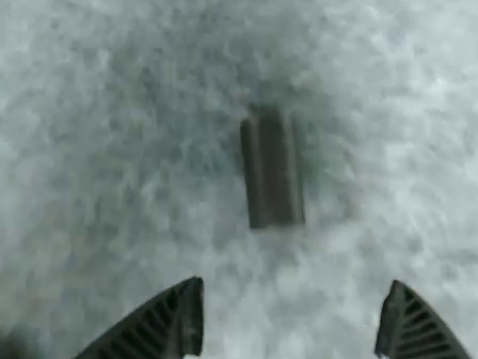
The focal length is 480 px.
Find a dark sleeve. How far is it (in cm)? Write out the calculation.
Location: (272, 169)
Opposite edges: (243, 168), (298, 163)
Size in the image = √((298 - 243)² + (168 - 163)²) = 55 px
True size ≈ 1.7 cm
Distance from the camera = focal length · true size / size in the image = 480 · 1.7 / 55 = 14.8 cm
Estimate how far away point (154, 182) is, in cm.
15.4
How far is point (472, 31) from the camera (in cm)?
16.8
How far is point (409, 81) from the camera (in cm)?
16.4
